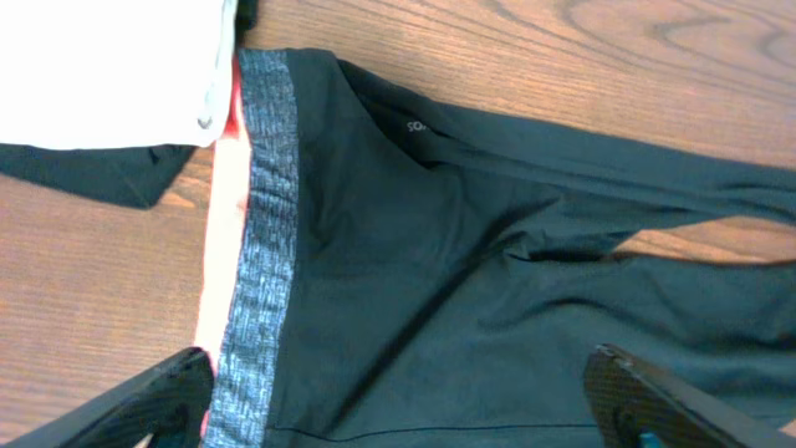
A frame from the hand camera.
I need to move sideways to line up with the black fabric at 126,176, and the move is 19 centimetres left.
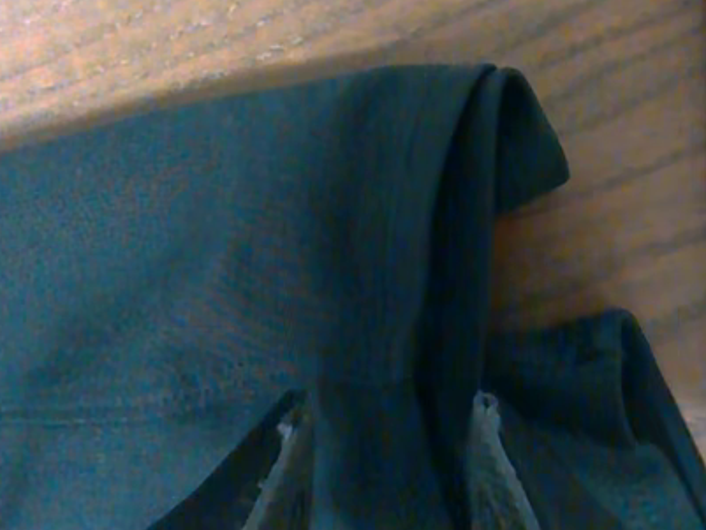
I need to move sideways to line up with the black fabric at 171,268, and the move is 5 centimetres left.
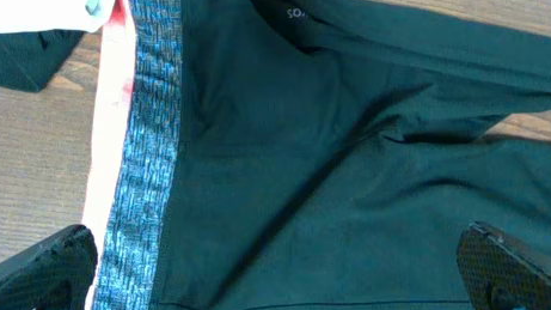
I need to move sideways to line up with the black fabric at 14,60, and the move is 19 centimetres left.
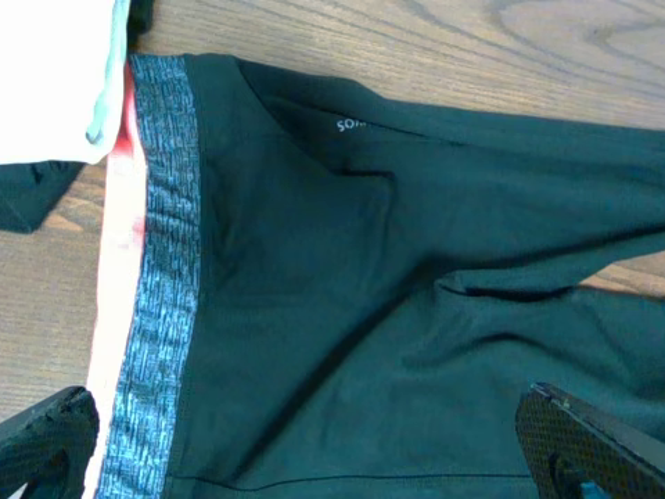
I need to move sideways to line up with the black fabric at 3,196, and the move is 19 centimetres left.
